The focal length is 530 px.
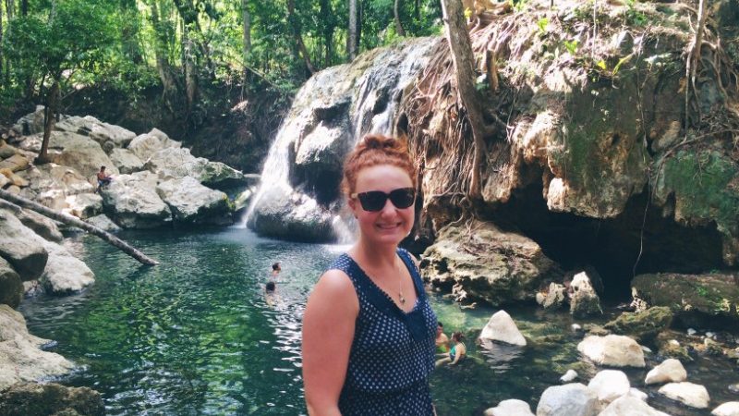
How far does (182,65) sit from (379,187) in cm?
3204

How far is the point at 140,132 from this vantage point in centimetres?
3092

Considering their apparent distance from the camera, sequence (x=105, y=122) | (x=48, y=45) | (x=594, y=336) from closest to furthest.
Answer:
(x=594, y=336)
(x=48, y=45)
(x=105, y=122)

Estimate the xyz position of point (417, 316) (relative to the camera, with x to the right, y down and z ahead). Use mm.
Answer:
(190, 432, 2098)

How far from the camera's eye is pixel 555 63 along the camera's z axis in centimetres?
1112

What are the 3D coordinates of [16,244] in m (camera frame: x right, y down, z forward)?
(-7.16, 0.74, 10.66)

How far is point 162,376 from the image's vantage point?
7449 millimetres

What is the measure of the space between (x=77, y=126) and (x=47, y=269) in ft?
56.8

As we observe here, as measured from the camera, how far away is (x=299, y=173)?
67.8 feet

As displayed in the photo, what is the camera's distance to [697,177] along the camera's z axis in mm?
9477

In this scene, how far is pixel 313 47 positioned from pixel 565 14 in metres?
23.1

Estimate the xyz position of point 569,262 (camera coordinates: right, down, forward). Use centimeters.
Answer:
(486, 131, 1278)

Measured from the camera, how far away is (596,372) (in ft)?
24.6

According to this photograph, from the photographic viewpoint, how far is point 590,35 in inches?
424

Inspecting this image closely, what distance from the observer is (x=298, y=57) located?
29.1 metres

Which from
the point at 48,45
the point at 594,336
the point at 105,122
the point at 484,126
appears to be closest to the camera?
the point at 594,336

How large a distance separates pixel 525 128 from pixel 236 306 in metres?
7.22

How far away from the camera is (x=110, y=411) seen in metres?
6.33

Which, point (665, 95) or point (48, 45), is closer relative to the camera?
point (665, 95)

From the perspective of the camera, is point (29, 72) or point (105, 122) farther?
point (105, 122)

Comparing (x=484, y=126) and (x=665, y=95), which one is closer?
(x=665, y=95)

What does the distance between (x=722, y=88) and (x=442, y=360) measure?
7271 millimetres

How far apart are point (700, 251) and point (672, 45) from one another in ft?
13.1
